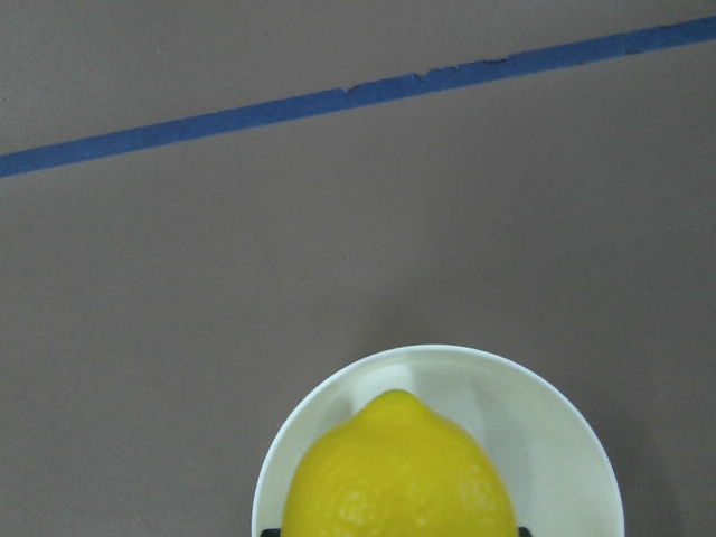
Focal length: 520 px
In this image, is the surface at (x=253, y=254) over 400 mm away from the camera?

no

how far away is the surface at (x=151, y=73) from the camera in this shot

Its depth is about 220 mm.

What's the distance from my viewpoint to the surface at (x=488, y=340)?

Close to 212 mm.

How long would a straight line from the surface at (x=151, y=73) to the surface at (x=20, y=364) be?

Best guess: 135 mm.

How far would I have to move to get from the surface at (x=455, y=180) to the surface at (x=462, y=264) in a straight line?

35 mm or so.

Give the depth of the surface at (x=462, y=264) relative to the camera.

It's about 213 mm away.

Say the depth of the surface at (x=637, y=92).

213 mm.

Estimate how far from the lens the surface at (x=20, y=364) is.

The camera is 219 mm from the surface at (x=20, y=364).

